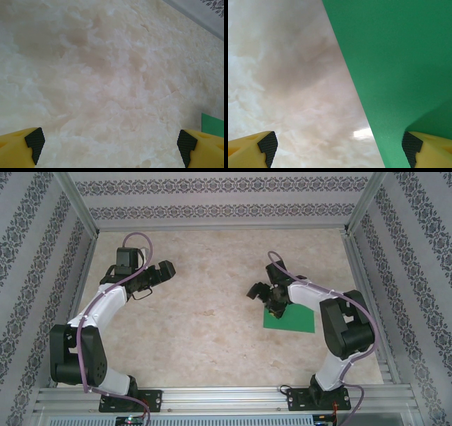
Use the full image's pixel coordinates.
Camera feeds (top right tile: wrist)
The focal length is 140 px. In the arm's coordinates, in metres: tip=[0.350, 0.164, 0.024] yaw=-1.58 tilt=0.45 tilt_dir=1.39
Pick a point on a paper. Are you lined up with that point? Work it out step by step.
Paper: at (396, 62)
Where the gripper would land: (349, 124)
Offset right in the picture ≈ 0.028 m
Offset up in the picture ≈ 0.050 m
Picture right, in the arm's axes = (cos(yaw), sin(yaw)) = (cos(-1.58), sin(-1.58)) = (-0.009, -1.000)
Picture up, in the arm's axes = (-sin(yaw), cos(yaw)) = (1.000, -0.009)
Move = offset right × picture right + offset up × picture up = 0.028 × (-0.009, -1.000) + 0.050 × (1.000, -0.009) = (0.050, -0.028) m
Goal = tip + move = (0.350, 0.164) + (0.050, -0.028) = (0.400, 0.136) m
Length of the move = √(0.050² + (-0.028)²) = 0.057 m
Lined up (within 0.02 m)? 0.057 ≥ 0.02, so no
